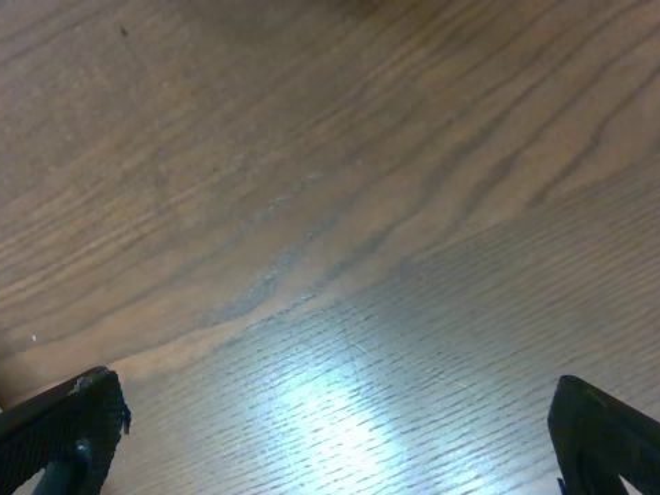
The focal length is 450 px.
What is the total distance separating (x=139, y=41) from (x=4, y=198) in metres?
0.119

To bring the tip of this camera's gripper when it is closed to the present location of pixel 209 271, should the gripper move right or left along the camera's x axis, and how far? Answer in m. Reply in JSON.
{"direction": "left", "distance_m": 0.068}

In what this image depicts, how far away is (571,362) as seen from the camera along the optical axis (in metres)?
0.245

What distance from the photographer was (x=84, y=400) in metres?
0.084

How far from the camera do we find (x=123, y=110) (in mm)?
238

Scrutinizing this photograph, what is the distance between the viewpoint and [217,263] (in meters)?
0.250

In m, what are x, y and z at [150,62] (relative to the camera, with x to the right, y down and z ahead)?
(-0.094, -0.097, 0.233)

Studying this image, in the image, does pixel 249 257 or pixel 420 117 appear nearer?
pixel 420 117

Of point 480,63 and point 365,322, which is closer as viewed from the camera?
point 480,63

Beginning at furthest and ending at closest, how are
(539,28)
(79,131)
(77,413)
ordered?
(79,131), (539,28), (77,413)

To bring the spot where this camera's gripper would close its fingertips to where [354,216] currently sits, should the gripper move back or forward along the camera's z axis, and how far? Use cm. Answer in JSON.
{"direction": "forward", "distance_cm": 14.5}

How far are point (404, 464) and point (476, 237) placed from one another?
140 millimetres

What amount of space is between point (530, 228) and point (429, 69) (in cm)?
9.7

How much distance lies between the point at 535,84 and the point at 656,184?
0.081m

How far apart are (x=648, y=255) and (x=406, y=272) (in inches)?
4.96

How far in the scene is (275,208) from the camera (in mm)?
242

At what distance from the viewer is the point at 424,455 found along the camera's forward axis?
262 mm

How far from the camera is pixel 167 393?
267 millimetres

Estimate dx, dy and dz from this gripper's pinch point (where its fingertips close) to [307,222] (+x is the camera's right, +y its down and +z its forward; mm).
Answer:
(-12, -48, 147)

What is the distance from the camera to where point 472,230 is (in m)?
0.236

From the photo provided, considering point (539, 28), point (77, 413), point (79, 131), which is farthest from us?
point (79, 131)

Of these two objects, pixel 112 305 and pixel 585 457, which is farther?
pixel 112 305

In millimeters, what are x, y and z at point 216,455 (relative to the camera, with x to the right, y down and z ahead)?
(-69, 127, 272)

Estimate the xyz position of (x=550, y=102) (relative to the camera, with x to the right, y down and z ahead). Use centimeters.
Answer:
(11.0, -7.3, 22.2)

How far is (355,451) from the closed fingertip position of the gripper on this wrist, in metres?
0.191

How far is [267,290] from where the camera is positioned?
0.251 meters

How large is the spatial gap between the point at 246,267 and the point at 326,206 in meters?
0.056
